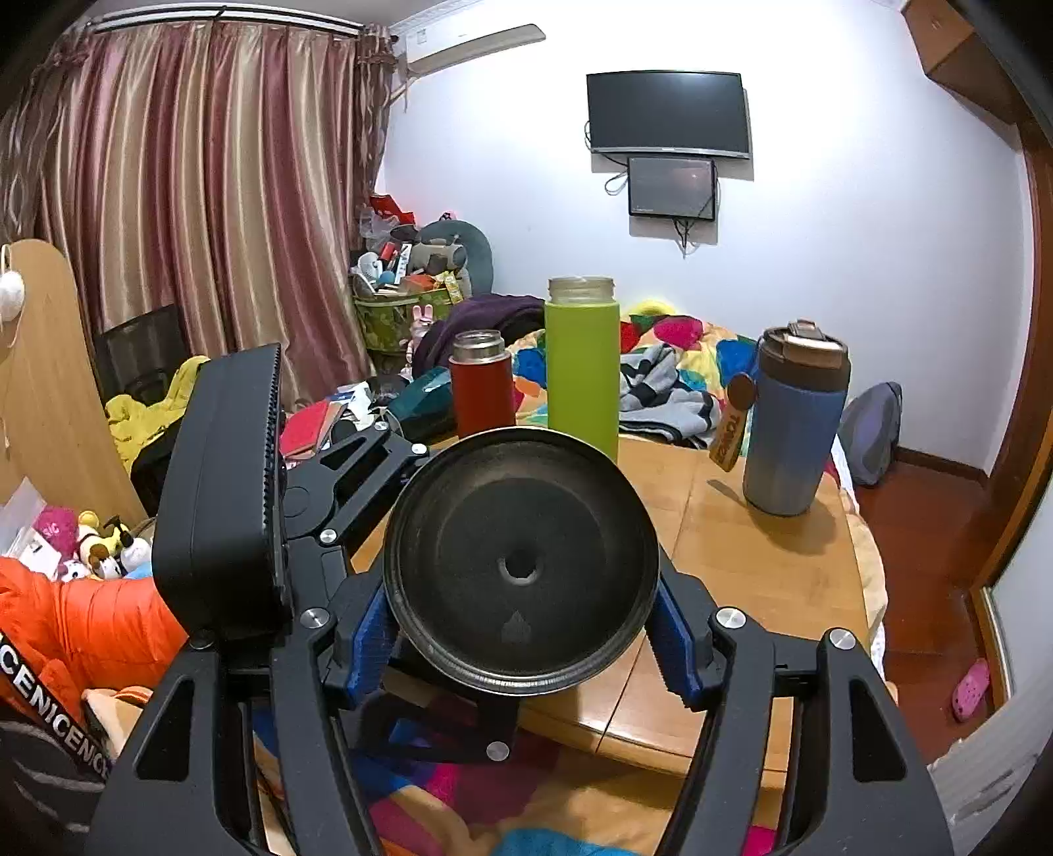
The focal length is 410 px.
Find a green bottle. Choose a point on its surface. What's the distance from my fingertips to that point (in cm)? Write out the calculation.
Where the fingertips would meet: pixel (520, 549), depth ≈ 12.9 cm
Green bottle: pixel (583, 319), depth ≈ 29.5 cm
Forward = object depth - fingertip depth = 29.5 - 12.9 = 16.6 cm
Right of the fingertips ≈ 4.9 cm
Down from the fingertips ≈ -12.5 cm
Total distance = √(forward² + right² + down²) = √(16.6² + 4.9² + (-12.5)²) = 21.3 cm
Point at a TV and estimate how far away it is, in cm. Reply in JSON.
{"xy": [638, 111], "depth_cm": 133.1}
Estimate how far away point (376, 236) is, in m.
2.046
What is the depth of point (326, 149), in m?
1.630
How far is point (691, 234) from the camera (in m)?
1.556
